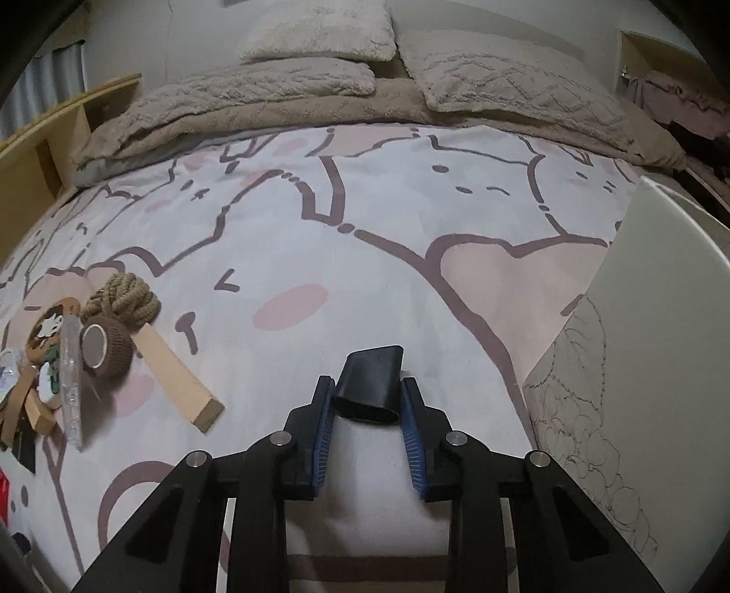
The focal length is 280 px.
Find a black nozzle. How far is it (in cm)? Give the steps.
Pixel: (369, 388)
Edges: (365, 423), (369, 349)
Apparent size = √((369 - 365)² + (423 - 349)²) = 74 px
Real size ≈ 3.1 cm
Distance from the camera = focal length · real size / apparent size = 280 · 3.1 / 74 = 11.7 cm
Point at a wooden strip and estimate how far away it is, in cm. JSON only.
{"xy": [180, 381], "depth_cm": 11.7}
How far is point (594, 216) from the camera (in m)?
0.237
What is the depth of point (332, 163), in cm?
28.2
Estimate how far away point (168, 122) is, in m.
0.380
